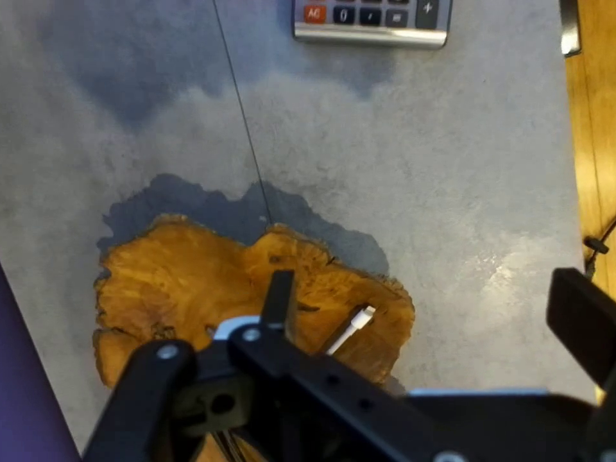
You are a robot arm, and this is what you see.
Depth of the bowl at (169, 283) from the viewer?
0.347 metres.

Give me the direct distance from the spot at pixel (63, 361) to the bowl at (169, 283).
0.146 metres.

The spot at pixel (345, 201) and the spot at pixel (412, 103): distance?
0.085 metres.

